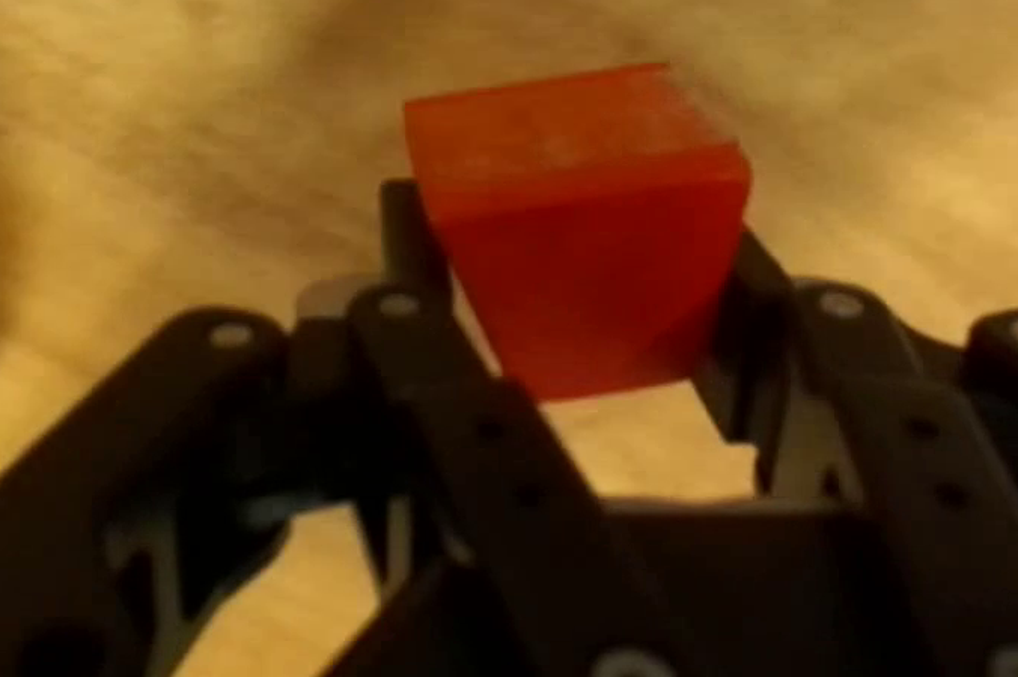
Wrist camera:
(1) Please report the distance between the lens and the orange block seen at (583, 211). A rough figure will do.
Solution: Estimated at 14 cm.
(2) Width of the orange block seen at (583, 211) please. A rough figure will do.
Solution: 4 cm
